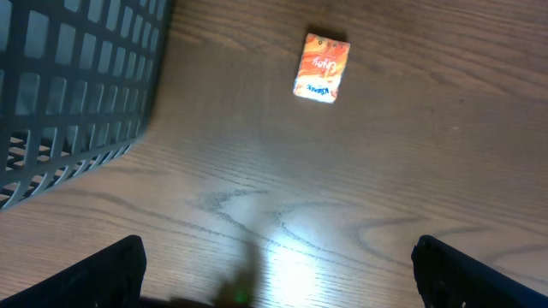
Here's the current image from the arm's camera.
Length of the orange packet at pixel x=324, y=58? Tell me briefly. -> 7.3 cm, roughly.
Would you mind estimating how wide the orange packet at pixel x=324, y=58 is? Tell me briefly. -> Roughly 5.1 cm.
